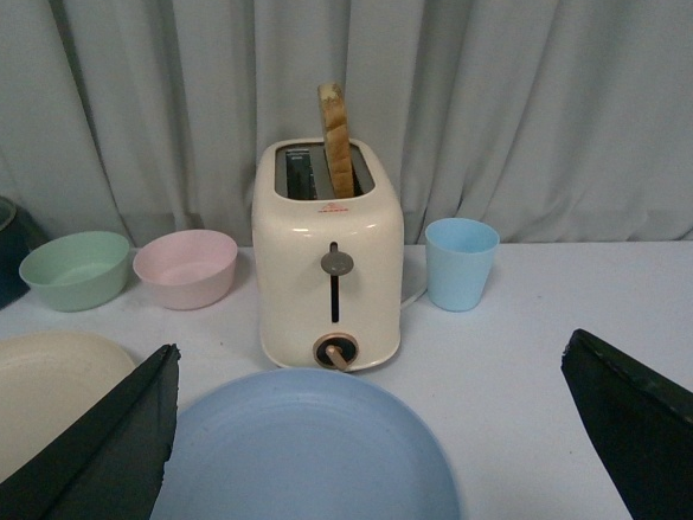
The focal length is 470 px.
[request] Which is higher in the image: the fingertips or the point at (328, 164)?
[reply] The point at (328, 164) is higher in the image.
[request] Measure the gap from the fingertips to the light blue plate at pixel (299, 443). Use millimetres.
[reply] Estimated at 311 mm.
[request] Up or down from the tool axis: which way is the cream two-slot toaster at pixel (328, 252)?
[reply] Shift down.
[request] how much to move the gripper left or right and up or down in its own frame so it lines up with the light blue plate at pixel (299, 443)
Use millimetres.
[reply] Shift 21 mm to the left and 260 mm down.
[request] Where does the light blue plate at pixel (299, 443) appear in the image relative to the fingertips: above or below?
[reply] The light blue plate at pixel (299, 443) appears below the fingertips in the image.
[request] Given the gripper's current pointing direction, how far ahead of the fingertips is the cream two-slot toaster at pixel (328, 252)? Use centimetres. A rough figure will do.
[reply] 23 cm in the pointing direction.
